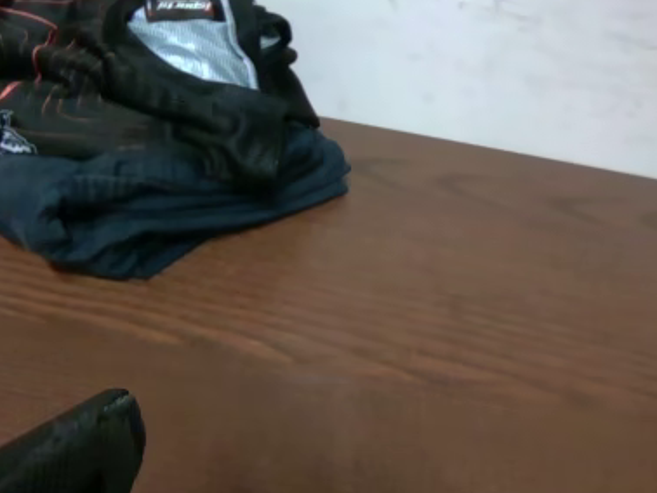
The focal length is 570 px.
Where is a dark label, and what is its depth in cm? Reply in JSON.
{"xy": [172, 6], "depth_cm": 39.7}
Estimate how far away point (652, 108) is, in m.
0.601
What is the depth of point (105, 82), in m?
0.369
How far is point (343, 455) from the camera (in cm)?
27.5
